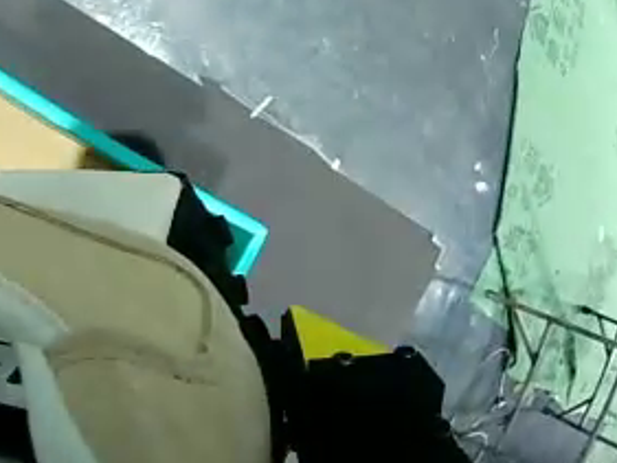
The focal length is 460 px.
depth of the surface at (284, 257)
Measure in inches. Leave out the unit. 17.6
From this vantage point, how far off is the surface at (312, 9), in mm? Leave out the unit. 1198
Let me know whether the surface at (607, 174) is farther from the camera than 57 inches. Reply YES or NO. YES
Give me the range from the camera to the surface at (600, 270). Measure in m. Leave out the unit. 2.148
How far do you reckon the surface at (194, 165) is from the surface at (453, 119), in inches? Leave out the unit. 50.4
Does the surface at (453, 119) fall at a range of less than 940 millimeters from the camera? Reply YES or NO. NO
